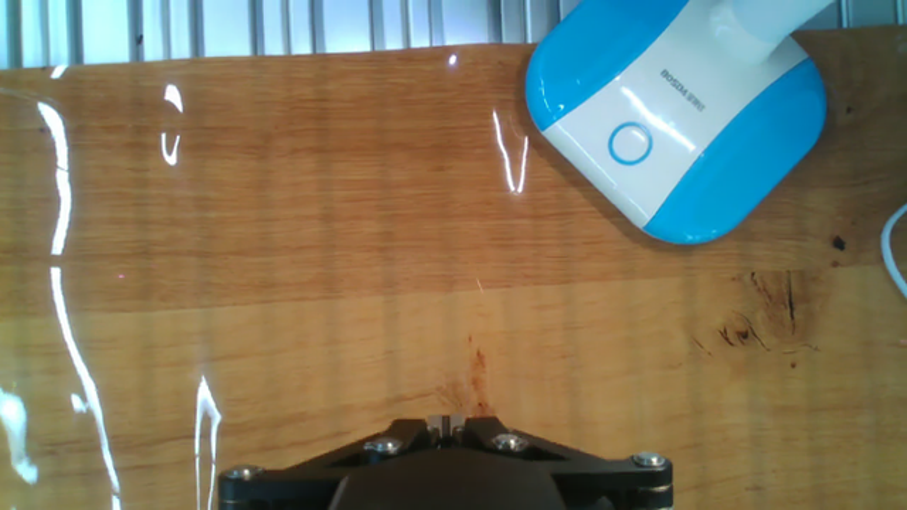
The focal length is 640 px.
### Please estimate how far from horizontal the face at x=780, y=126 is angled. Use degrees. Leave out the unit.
13

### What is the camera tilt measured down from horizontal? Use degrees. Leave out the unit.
87

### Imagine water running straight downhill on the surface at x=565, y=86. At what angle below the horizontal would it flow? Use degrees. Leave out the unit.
10

